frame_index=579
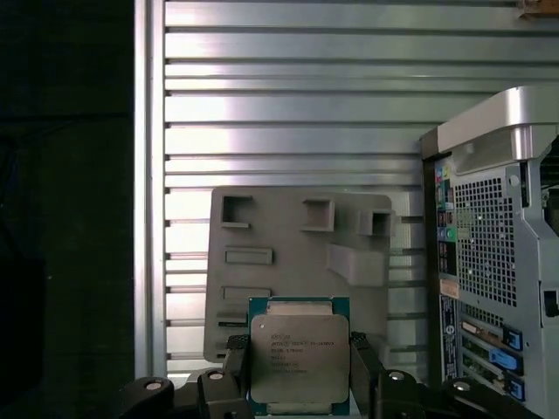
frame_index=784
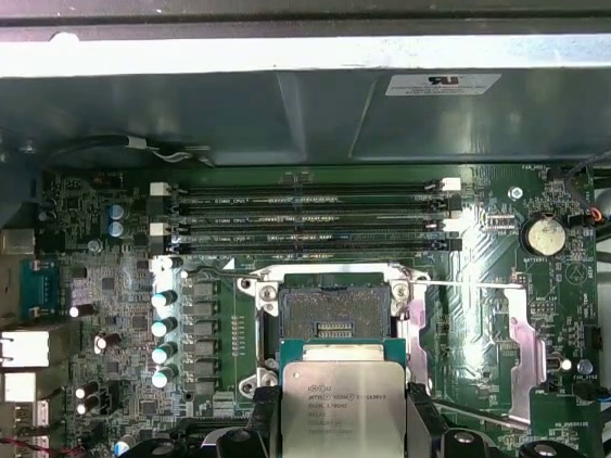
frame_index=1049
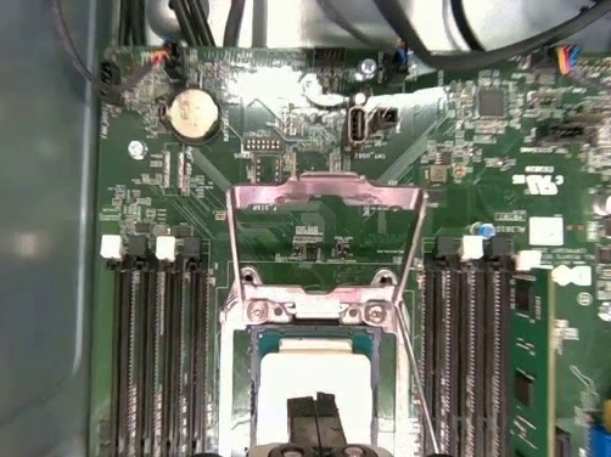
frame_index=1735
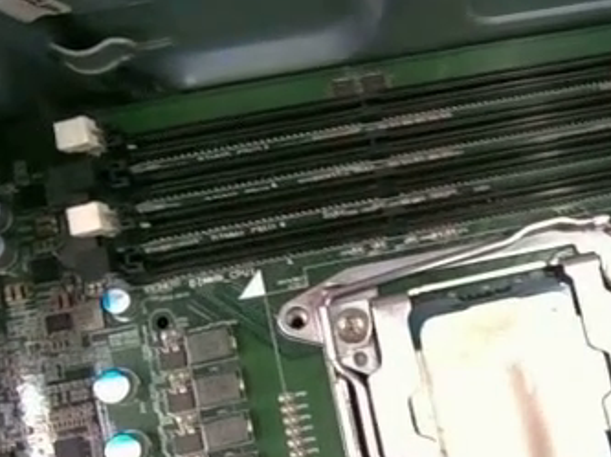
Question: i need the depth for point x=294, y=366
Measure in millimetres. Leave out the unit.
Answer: 176

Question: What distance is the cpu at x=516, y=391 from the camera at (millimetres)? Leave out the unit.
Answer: 166

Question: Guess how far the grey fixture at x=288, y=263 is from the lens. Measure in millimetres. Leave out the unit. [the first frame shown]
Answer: 415

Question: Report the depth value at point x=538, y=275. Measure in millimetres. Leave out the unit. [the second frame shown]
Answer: 228

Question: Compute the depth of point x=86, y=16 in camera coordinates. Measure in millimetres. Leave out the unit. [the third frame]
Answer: 186

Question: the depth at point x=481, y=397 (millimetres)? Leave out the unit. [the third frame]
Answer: 194

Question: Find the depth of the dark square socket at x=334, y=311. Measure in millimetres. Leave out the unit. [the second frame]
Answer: 227

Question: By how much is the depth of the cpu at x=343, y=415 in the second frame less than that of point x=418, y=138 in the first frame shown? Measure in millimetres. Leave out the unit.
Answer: 286

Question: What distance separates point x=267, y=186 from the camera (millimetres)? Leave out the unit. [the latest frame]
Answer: 187

